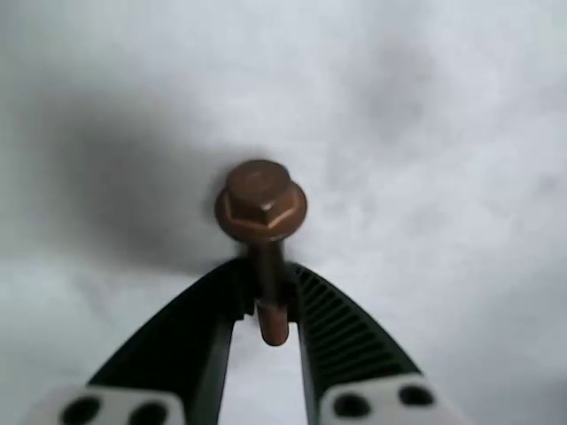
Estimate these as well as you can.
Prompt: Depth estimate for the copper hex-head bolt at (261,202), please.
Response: Approximately 0.102 m.

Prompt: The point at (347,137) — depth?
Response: Approximately 0.108 m.

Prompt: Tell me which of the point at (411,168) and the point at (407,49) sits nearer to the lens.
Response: The point at (407,49).

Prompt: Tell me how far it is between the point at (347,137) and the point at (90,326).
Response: Approximately 0.130 m.

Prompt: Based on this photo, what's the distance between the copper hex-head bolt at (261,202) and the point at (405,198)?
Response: Approximately 0.047 m.

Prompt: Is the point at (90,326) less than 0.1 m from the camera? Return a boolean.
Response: False

